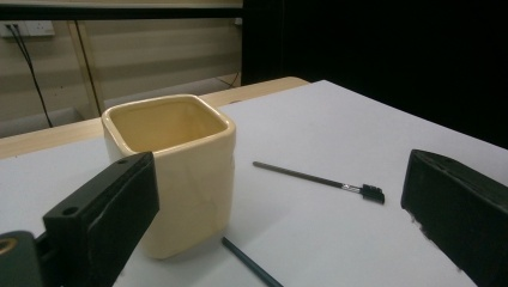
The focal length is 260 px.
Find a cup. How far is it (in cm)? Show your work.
Location: (170, 126)
Endpoints: (157, 99), (206, 239)
Size in pixels = sqrt((206 - 157)^2 + (239 - 99)^2) = 148 px
True size: about 12.8 cm
Depth = focal length * true size / size in pixels = 260 * 12.8 / 148 = 22.5 cm
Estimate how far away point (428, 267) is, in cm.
23.3
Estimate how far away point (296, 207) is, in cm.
28.0
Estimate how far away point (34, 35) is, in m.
1.024
